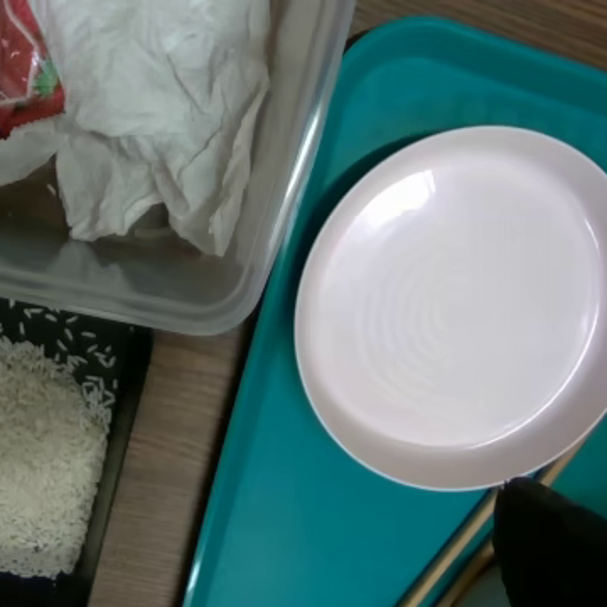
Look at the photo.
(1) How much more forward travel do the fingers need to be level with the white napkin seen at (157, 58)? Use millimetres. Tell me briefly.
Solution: About 177 millimeters.
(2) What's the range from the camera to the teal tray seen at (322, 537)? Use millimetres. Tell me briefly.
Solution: It's roughly 313 millimeters from the lens.
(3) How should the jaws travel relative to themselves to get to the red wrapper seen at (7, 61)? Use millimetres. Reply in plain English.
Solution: 90 millimeters left, 64 millimeters up and 164 millimeters forward from the fingertips.
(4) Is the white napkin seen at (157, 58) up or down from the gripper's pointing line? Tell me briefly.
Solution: You'd move up.
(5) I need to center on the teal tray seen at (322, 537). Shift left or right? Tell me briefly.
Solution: My answer: right.
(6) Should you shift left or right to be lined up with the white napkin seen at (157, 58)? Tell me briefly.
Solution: Hmm, left.
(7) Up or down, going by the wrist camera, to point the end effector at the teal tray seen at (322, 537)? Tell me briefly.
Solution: Shift down.
